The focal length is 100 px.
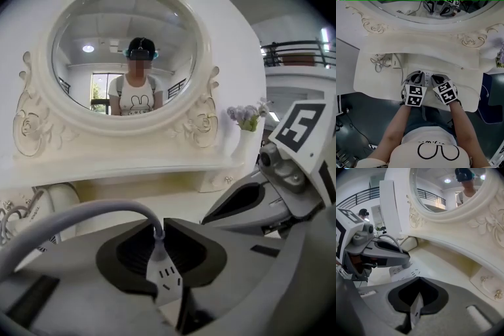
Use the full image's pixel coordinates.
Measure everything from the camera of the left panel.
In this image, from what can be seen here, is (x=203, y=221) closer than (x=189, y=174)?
Yes

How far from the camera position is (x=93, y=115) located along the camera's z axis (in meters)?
0.17

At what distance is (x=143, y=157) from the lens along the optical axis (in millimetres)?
243

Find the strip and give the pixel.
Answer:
(167, 281)

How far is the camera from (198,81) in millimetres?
248

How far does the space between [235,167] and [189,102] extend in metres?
0.23

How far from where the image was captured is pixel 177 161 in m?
0.22

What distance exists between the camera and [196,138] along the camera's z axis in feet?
1.07

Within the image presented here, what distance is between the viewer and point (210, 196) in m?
0.27

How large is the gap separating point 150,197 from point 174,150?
6.32 inches

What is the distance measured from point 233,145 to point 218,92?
282 mm

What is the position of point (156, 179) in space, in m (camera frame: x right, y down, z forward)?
(-0.035, 0.038, 0.303)

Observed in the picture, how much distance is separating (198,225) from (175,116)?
0.871 ft

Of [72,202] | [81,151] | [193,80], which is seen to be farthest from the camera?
[193,80]

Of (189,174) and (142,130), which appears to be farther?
(189,174)

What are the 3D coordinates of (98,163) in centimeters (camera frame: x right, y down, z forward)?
(-14.1, -1.0, 17.4)

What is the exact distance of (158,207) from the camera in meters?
0.21

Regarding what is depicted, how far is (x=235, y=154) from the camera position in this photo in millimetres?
375
